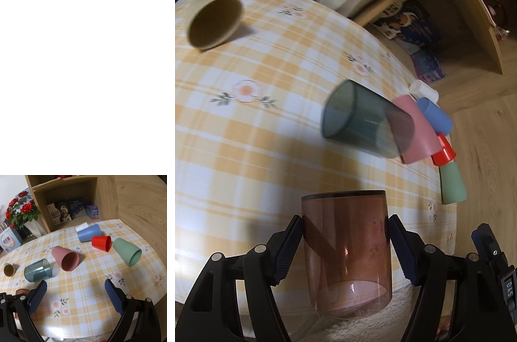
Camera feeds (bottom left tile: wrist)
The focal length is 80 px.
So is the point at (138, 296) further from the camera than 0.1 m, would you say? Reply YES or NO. YES
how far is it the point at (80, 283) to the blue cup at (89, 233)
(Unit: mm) about 212 mm
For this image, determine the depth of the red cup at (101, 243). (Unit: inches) about 11.2 in
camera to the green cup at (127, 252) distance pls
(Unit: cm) about 22.7 cm
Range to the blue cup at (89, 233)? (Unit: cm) about 33.6 cm
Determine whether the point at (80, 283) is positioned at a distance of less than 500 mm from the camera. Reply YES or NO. YES
